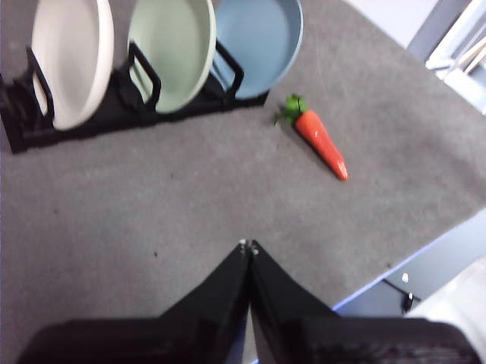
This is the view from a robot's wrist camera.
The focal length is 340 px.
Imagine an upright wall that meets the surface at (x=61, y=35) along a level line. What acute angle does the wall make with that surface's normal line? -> 65°
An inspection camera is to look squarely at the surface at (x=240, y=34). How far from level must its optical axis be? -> 32°
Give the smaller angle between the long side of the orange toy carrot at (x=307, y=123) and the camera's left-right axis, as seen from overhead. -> 59°
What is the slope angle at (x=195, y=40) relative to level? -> 71°
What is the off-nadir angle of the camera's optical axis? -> 42°
